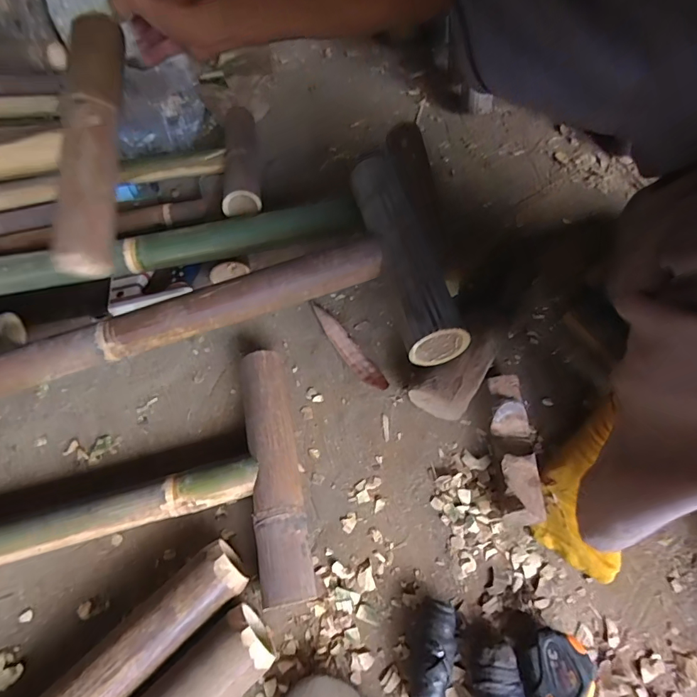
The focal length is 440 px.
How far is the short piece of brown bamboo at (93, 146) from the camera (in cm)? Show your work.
Edge pixels: (96, 13), (81, 277)
Real size ≈ 27.5 cm
Size in the image = √((96 - 81)² + (277 - 13)²) = 264 px
Distance = focal length · real size / size in the image = 440 · 27.5 / 264 = 45.8 cm
